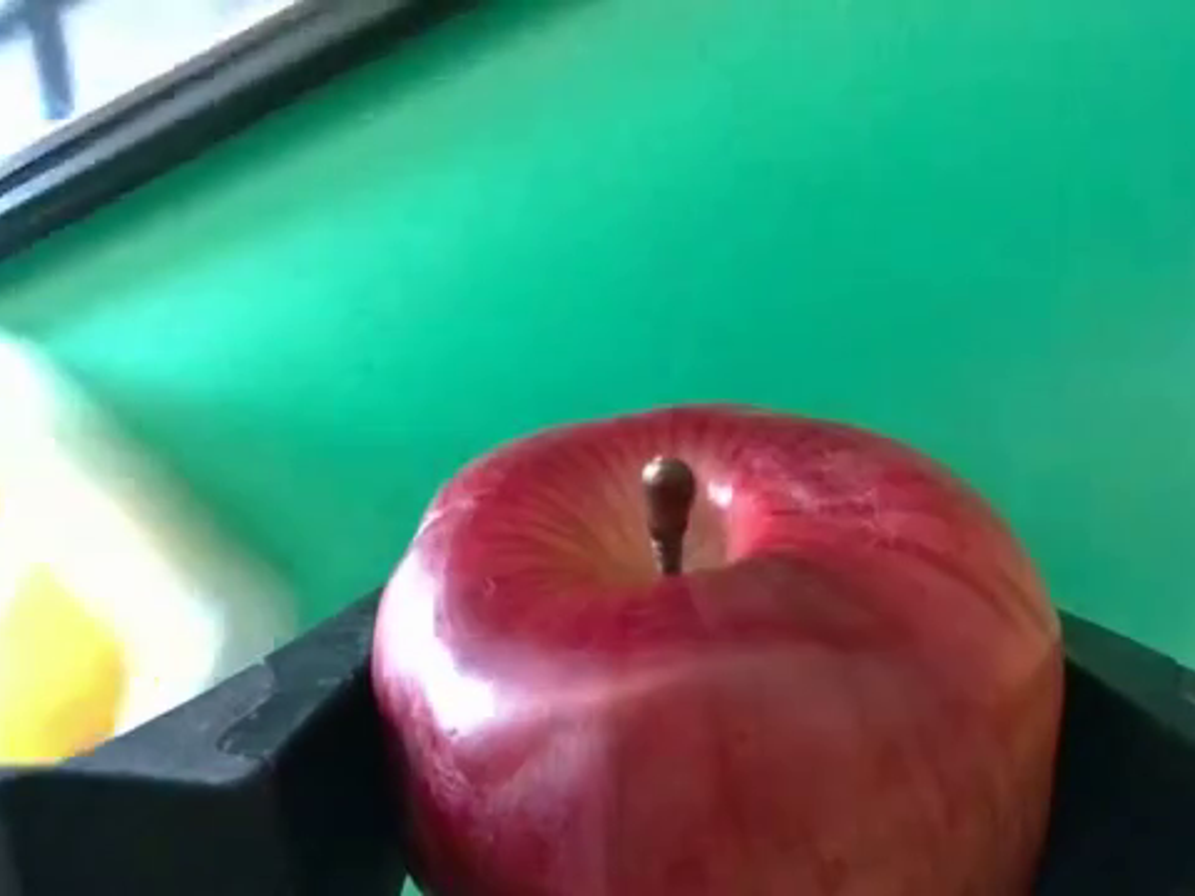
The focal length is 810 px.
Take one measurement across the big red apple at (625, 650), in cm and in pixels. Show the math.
Real size ≈ 6.3 cm
Edge pixels: (374, 650), (1059, 650)
Size in pixels = 1059 − 374 = 685 px
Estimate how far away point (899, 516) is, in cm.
7.5
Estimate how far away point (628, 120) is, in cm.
22.4
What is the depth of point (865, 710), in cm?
6.1
